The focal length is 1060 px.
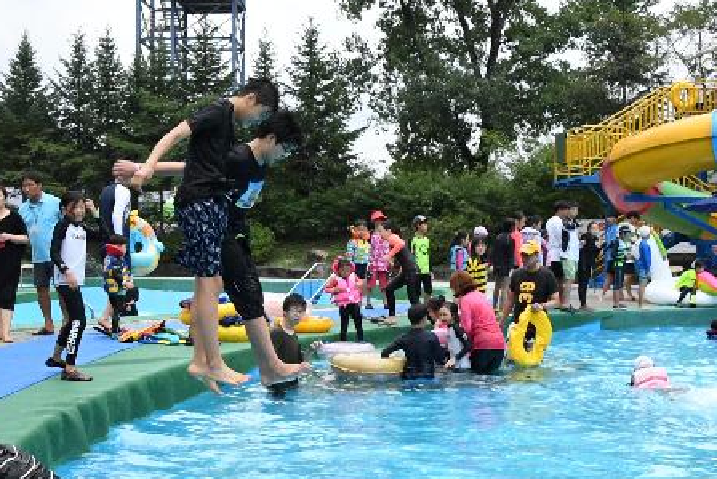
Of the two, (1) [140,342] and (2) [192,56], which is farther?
(2) [192,56]

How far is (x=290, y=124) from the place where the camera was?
5239mm

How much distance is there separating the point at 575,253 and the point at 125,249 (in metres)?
8.56

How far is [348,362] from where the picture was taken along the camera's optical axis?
1178cm

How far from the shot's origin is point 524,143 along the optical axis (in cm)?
3422

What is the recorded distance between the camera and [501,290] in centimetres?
1516

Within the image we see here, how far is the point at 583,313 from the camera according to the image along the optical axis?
17689 mm

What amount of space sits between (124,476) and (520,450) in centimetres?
302

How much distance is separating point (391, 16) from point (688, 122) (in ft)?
65.7

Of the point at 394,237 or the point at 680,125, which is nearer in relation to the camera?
the point at 394,237

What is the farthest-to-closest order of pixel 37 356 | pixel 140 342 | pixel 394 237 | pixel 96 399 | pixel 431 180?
pixel 431 180 → pixel 394 237 → pixel 140 342 → pixel 37 356 → pixel 96 399

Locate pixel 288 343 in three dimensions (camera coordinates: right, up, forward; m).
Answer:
(-0.67, -1.00, 10.21)

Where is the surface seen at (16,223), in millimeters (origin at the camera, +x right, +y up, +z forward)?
(-3471, 156, 10896)

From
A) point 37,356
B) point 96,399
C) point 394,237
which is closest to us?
point 96,399

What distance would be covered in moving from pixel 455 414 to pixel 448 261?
19566 mm

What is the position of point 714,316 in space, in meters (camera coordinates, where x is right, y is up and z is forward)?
(6.31, -1.36, 18.67)

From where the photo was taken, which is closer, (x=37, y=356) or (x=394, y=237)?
(x=37, y=356)

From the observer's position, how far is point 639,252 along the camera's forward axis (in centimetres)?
1909

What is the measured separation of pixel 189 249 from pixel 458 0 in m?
34.6

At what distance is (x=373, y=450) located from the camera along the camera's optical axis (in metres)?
8.19

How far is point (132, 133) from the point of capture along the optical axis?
3539 centimetres

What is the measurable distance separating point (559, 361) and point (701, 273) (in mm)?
8396

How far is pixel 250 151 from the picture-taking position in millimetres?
5191
